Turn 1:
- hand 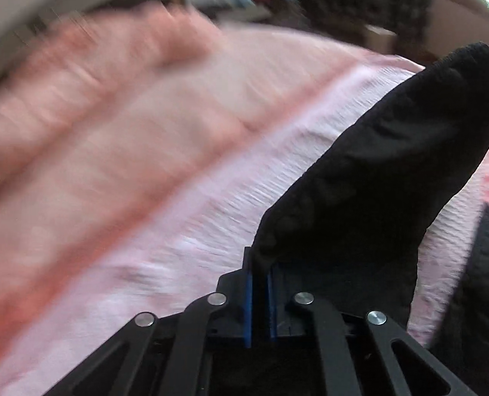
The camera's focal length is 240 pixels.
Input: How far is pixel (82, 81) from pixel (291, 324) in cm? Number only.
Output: 73.9
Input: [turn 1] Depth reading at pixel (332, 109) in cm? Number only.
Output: 36.1
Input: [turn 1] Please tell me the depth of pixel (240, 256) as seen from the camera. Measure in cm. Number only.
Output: 25.0
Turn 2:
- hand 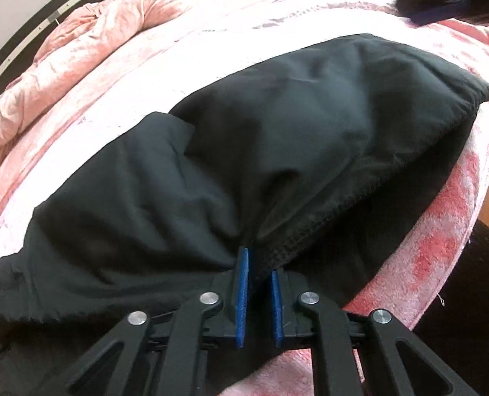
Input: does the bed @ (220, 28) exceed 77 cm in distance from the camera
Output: No
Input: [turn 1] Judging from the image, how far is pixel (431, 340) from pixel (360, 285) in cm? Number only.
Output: 9.2
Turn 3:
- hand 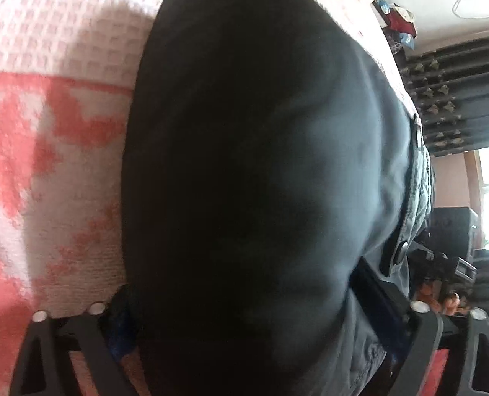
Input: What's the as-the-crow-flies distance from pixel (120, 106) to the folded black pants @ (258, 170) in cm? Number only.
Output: 9.1
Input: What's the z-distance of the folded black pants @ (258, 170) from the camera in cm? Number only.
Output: 6.1
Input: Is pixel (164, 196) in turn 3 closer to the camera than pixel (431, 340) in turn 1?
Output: Yes
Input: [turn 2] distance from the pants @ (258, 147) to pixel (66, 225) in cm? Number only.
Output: 15.6
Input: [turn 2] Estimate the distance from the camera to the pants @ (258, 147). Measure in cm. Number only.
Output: 12.8
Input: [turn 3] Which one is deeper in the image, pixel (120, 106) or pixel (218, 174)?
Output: pixel (120, 106)
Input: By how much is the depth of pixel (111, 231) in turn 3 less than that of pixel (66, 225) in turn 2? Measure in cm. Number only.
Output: 4.5
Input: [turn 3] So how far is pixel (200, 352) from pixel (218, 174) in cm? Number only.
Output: 5.8
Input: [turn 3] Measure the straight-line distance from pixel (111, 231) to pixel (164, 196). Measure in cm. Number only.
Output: 5.1
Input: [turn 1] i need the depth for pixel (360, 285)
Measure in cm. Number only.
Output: 15.5
